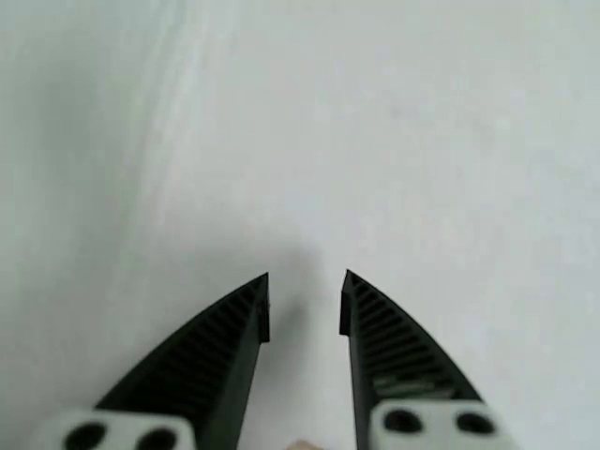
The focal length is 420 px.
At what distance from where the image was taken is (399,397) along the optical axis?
0.262 feet

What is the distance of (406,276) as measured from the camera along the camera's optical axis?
0.156 metres

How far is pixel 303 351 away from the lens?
15.5 cm

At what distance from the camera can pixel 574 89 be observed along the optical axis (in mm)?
164

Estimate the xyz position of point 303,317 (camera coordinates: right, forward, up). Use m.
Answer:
(0.002, 0.157, -0.034)

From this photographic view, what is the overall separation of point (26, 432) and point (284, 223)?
0.403ft

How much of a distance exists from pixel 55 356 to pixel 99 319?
0.021 metres

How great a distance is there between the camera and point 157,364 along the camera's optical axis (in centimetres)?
8.9

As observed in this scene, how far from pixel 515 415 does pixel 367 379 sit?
92 millimetres

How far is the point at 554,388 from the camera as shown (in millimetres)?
147

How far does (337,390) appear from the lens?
0.501 ft

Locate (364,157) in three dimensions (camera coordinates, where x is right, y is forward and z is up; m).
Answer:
(0.025, 0.163, 0.026)

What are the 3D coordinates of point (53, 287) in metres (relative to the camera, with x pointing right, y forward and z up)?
(-0.094, 0.163, -0.024)

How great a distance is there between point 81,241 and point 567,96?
196 millimetres

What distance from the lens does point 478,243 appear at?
0.155 meters

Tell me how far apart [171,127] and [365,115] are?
3.02 inches

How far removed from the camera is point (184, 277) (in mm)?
160

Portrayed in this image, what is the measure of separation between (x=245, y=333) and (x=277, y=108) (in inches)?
3.82
